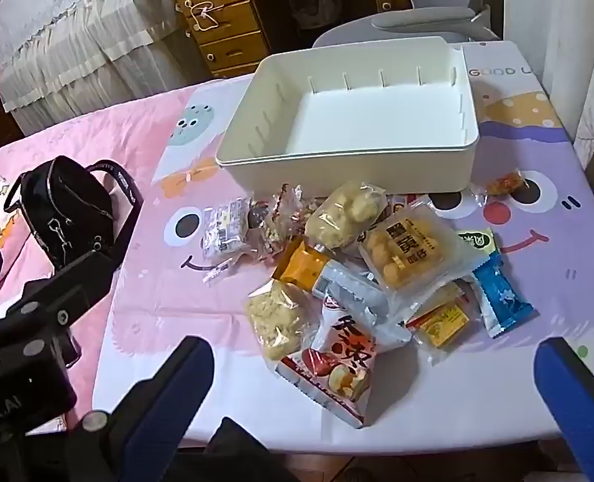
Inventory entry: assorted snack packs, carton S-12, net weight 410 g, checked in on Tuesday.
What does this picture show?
It shows a pile of packaged snacks on a table with a colorful cartoon cover, next to an empty off-white bin.
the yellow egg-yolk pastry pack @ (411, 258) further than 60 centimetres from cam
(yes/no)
no
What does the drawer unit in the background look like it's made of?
The drawer unit looks like it is made of wood.
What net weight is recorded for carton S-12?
The recorded net weight is 410 g.
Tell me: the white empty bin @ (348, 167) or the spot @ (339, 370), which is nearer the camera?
the spot @ (339, 370)
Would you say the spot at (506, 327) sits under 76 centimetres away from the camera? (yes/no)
yes
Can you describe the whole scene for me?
An assortment of wrapped snacks lies on a table covered with a cartoon-face print, in front of an empty off-white container. A black bag rests on a pink surface to the left, and wooden drawers and part of a pale chair are visible behind. Dark gripper parts show at the edges of the view.
